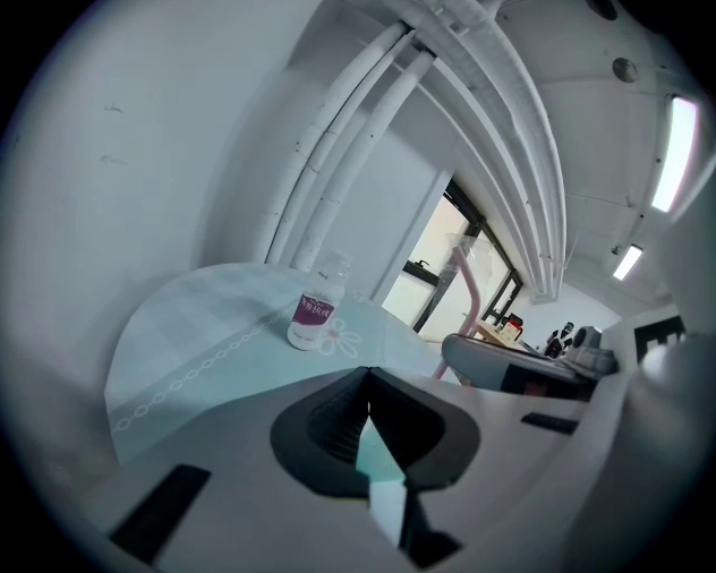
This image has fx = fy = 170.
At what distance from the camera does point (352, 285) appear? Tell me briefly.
Point (352, 285) has a depth from the camera of 1064 millimetres.
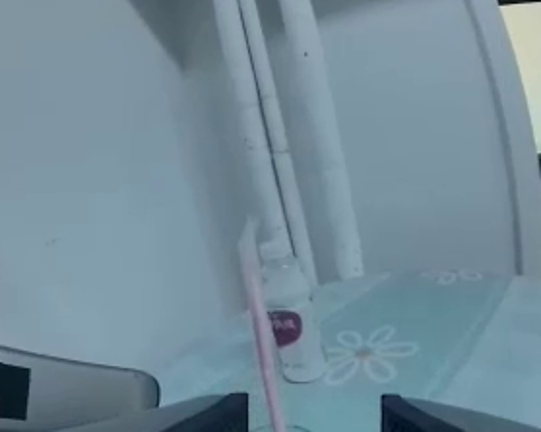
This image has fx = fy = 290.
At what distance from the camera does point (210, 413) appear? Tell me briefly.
Point (210, 413) has a depth from the camera of 85 millimetres.
